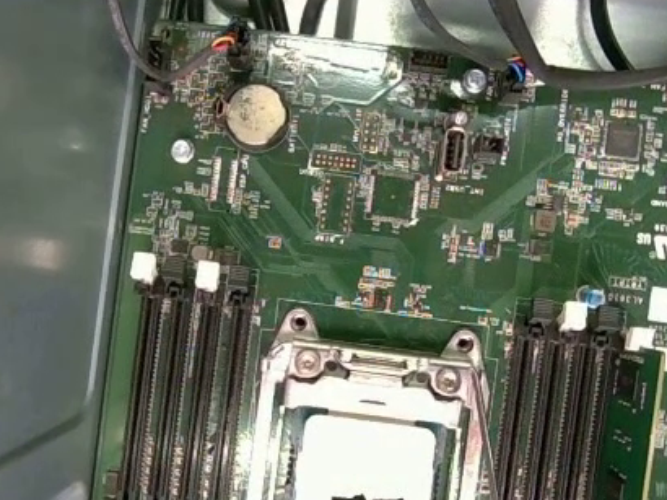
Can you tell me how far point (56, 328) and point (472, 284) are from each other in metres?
0.130

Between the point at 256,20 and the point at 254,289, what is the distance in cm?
9.6

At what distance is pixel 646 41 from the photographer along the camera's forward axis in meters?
0.230

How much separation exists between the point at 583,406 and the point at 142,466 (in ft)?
0.486

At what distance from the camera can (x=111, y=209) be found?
0.696ft

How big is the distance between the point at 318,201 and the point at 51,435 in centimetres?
10.9

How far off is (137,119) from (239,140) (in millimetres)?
38

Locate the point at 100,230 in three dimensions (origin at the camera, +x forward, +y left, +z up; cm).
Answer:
(20.5, 7.4, 0.6)

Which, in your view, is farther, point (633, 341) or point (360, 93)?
point (360, 93)

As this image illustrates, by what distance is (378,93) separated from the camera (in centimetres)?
21.8

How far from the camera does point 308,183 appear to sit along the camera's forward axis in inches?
8.56

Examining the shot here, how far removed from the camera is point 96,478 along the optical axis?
0.214 meters

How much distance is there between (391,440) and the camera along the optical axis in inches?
8.08

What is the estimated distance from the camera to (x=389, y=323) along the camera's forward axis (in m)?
0.215

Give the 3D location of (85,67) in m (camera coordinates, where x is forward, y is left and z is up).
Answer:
(0.181, 0.070, 0.051)

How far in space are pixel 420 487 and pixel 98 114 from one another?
6.04 inches

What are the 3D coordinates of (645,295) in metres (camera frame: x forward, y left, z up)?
(0.215, -0.104, -0.015)

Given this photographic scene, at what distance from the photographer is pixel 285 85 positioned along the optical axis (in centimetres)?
21.9

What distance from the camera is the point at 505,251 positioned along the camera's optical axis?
0.708 ft

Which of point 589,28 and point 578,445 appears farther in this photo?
point 589,28

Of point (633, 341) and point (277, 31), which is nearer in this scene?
point (633, 341)
